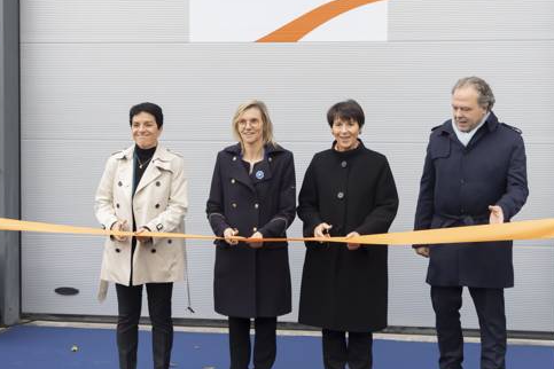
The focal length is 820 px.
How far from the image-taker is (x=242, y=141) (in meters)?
4.79

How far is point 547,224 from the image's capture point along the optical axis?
4.22m

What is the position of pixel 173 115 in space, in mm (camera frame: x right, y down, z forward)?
(-860, -578, 6837)

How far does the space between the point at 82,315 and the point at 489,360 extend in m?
3.72

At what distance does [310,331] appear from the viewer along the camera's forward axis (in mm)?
6736

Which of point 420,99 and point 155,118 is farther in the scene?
point 420,99

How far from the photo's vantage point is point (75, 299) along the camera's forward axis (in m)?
7.06

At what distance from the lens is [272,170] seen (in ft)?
15.6

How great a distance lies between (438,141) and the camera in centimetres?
480

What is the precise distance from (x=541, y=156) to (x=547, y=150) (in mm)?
62

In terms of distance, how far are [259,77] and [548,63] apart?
2.28 m

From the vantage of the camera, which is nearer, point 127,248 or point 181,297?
point 127,248

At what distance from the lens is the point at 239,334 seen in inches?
189

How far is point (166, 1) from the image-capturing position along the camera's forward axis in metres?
6.78

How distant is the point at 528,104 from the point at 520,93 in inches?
4.3

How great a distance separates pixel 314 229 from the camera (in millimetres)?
4597

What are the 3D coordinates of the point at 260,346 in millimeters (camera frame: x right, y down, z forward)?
(-94, 945, 4790)

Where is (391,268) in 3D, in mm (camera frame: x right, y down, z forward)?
(938, 689, 6732)

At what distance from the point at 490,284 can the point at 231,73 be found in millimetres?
3018

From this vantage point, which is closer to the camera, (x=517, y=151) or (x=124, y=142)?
(x=517, y=151)

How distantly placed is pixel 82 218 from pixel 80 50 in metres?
1.42
